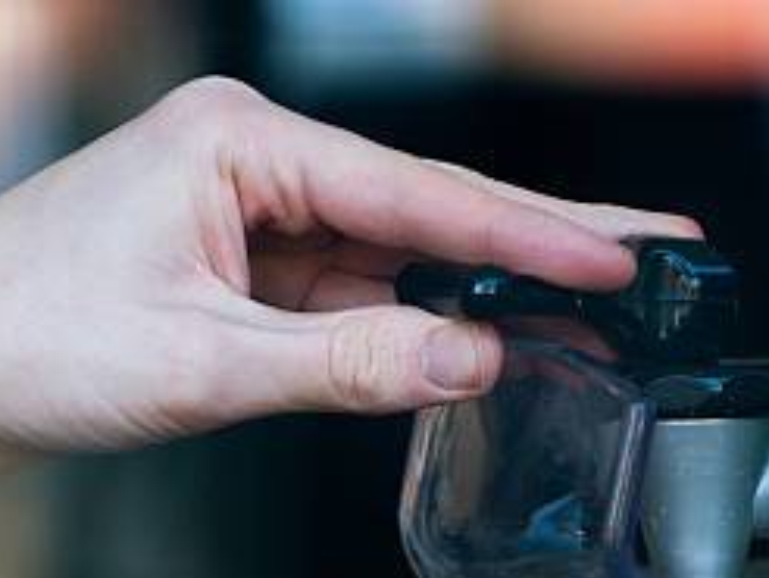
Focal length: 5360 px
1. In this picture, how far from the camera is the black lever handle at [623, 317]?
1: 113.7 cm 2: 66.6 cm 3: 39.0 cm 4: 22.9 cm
1: 113.7 cm
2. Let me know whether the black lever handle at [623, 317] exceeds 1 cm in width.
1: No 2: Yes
2: Yes
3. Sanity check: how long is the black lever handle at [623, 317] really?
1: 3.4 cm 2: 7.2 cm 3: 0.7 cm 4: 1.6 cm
2: 7.2 cm
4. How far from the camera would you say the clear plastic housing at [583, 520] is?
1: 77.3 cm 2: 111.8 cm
2: 111.8 cm
